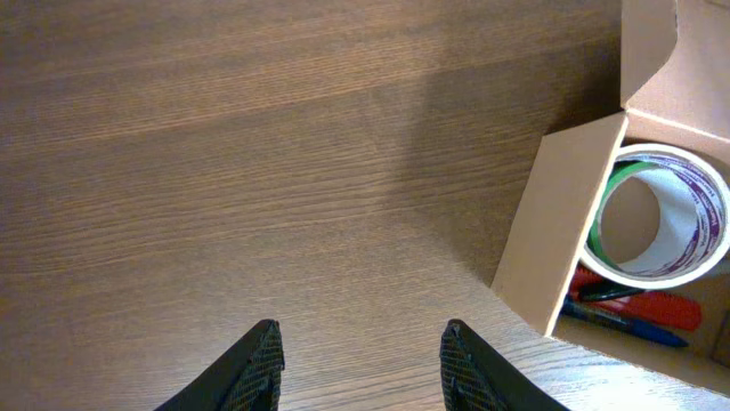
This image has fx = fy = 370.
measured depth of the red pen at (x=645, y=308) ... 29.8 cm
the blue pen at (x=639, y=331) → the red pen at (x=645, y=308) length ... 1.9 cm
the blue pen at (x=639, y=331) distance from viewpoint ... 29.4 cm
